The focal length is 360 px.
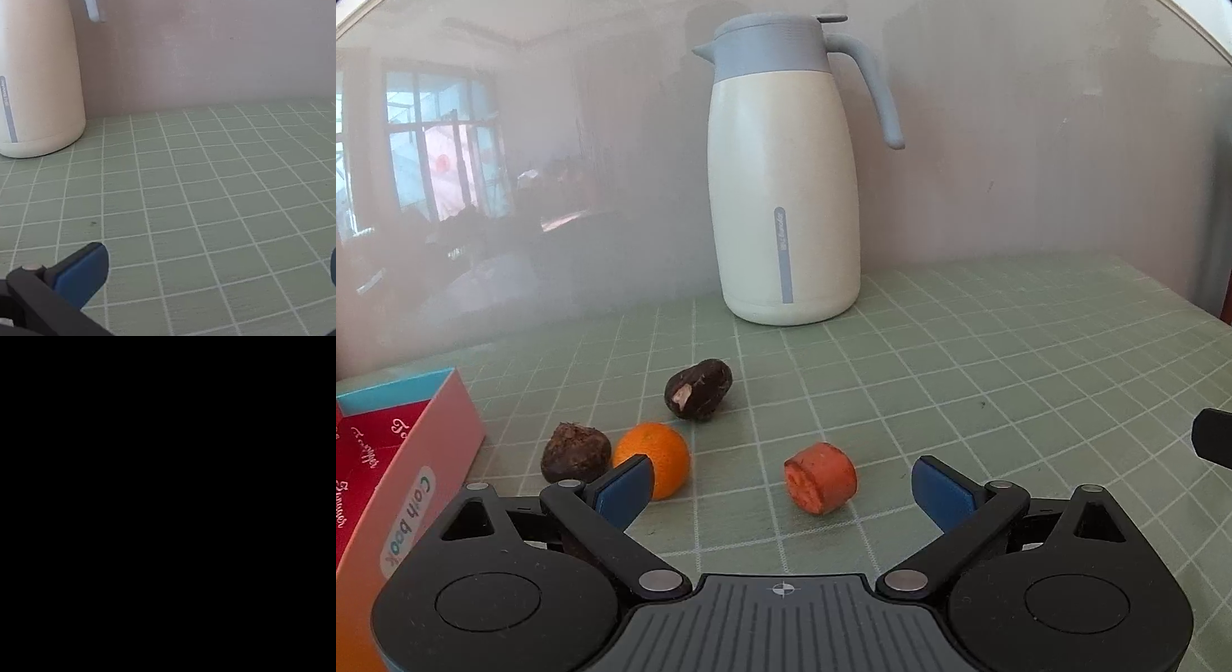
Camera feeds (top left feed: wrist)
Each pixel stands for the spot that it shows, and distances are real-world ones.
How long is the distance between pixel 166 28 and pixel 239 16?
10.3 cm

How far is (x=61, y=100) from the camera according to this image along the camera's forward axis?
38.8cm

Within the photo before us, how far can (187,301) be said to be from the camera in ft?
0.678

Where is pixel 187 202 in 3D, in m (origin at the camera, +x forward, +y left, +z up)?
(0.300, -0.016, -0.029)

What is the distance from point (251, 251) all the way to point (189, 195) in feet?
0.281

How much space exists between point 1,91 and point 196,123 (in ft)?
0.770

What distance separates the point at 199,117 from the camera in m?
0.466

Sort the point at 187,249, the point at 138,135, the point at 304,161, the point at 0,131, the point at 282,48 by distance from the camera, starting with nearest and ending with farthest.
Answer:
the point at 187,249, the point at 304,161, the point at 0,131, the point at 138,135, the point at 282,48

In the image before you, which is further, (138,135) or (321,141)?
(138,135)

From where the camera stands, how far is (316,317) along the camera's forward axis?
181 mm

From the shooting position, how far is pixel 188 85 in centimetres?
50.7

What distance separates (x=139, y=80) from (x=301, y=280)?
0.367 m

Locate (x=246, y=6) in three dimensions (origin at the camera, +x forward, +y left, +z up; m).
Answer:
(0.465, -0.103, 0.226)

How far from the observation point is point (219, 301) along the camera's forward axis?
204 millimetres

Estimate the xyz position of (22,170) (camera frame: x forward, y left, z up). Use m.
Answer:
(0.372, 0.158, -0.003)

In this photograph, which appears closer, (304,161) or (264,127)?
(304,161)

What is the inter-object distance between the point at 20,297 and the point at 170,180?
26.2 cm

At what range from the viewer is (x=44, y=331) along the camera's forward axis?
0.068m

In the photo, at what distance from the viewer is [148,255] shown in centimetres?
24.8

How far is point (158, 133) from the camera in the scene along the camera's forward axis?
16.91 inches

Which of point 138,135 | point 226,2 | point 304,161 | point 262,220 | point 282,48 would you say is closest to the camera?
point 262,220

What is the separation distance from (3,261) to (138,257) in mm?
103

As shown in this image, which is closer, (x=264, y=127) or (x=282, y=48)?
(x=264, y=127)
